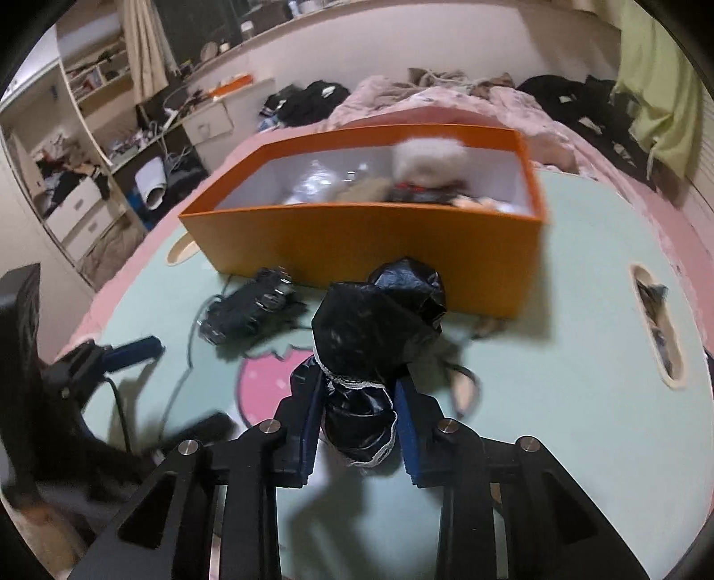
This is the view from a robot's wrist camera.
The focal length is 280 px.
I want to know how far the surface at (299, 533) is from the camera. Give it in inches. approximately 3.5 in
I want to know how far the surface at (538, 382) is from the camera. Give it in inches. approximately 4.3 in
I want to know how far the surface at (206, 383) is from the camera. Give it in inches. approximately 6.0 in
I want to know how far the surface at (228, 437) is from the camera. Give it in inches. approximately 4.9 in
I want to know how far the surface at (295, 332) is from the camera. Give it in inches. approximately 6.3 in
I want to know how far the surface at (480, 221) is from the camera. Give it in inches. approximately 3.7 in
